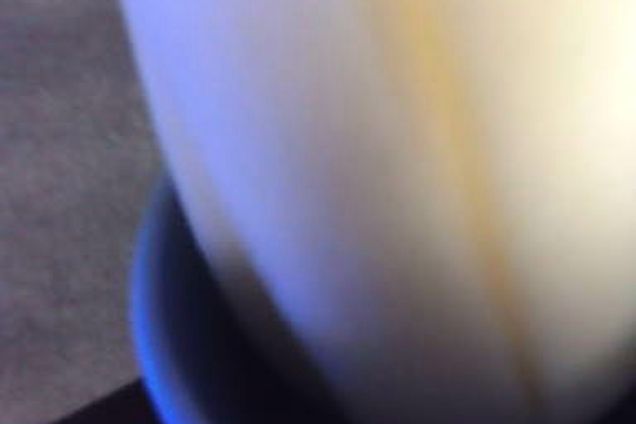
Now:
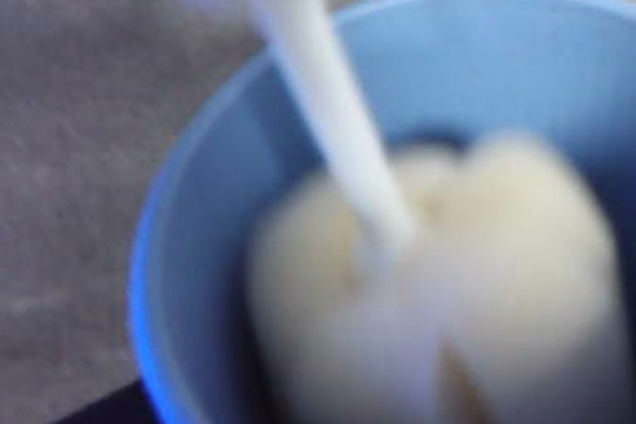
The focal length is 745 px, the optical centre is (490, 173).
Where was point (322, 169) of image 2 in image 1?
hidden
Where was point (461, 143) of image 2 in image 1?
hidden
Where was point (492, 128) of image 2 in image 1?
hidden
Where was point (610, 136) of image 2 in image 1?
hidden
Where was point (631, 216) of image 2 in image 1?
hidden
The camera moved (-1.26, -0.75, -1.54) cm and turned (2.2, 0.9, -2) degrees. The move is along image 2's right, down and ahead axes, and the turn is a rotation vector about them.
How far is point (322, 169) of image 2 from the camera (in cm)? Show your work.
In image 1: hidden, so can't triangulate
Depth by eye ≈ 11.1 cm
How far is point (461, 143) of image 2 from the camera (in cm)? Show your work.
In image 1: hidden, so can't triangulate
Depth by eye ≈ 12.2 cm
